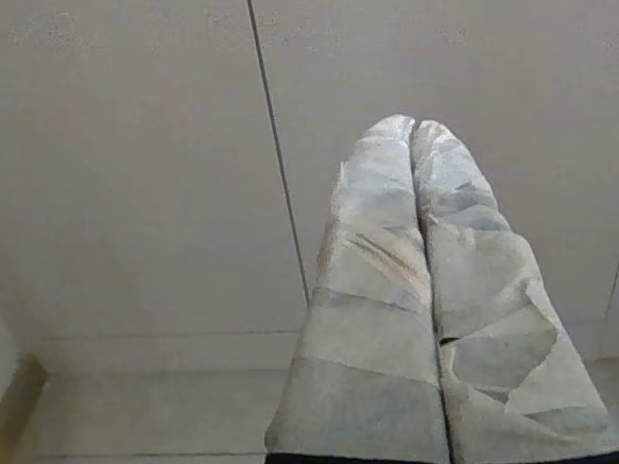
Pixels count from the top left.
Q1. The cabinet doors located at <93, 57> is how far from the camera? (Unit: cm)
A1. Roughly 90.9cm

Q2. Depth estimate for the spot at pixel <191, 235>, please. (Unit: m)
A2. Roughly 1.109m

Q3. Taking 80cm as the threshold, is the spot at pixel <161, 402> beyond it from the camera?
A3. Yes

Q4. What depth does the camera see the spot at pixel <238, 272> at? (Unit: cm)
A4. Roughly 115.8cm

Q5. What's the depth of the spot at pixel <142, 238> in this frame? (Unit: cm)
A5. Roughly 112.2cm

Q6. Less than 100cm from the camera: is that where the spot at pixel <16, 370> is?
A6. No

